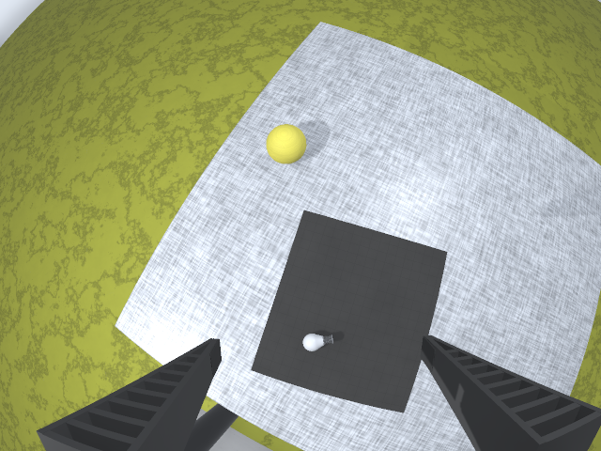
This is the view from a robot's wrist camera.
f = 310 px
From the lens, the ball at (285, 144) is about 0.470 m away.
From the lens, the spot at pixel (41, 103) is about 1.553 m away.
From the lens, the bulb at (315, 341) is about 0.420 m away.
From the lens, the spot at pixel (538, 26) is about 1.532 m away.
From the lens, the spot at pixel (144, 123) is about 1.390 m away.
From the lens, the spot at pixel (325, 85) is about 0.576 m away.
